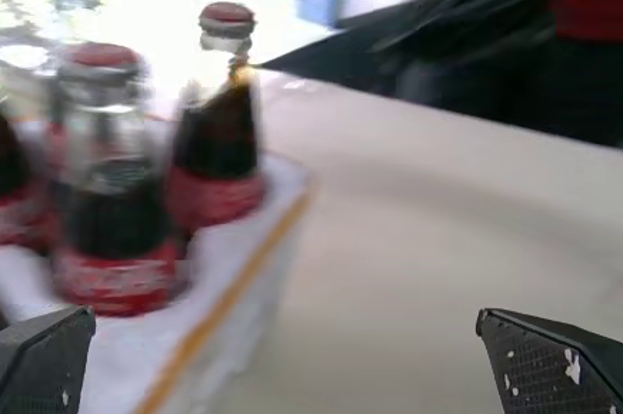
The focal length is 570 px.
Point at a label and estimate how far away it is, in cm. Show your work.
Position in the image: (119, 287)
Endpoints: (57, 283), (175, 277)
Span in the image = √((175 − 57)² + (283 − 277)²) = 118 px
Actual span ≈ 4.8 cm
Distance = focal length × actual span ÷ span in the image = 570 × 4.8 ÷ 118 = 23.2 cm
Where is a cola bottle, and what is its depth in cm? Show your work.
Position in the image: (116, 251)
Endpoints: (115, 46), (115, 314)
Span in the image = 314 − 46 = 268 px
Actual span ≈ 10.0 cm
Distance = focal length × actual span ÷ span in the image = 570 × 10.0 ÷ 268 = 21.3 cm
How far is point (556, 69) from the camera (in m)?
0.895
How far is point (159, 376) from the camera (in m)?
0.204
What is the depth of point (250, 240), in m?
0.262
